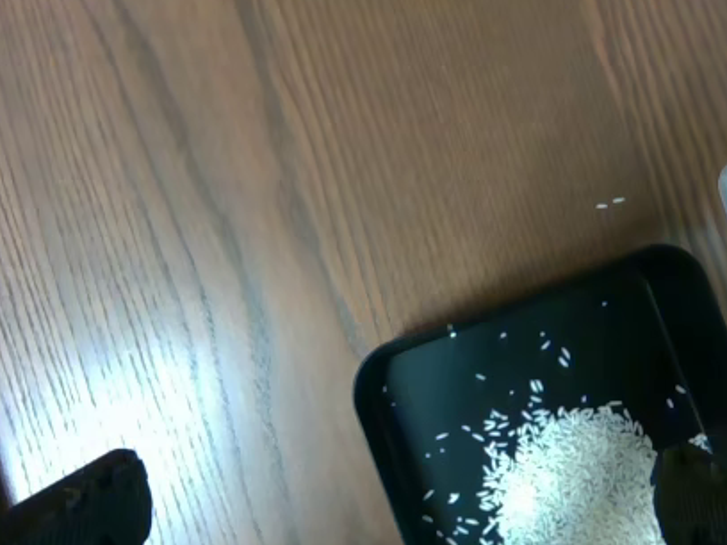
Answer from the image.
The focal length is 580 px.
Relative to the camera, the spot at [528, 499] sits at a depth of 30.4 cm.
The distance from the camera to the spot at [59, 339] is 31.1 cm.
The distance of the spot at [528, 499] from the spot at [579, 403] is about 5.9 cm.
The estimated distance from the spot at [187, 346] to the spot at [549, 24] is 27.5 cm.
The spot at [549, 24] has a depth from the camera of 33.4 cm.
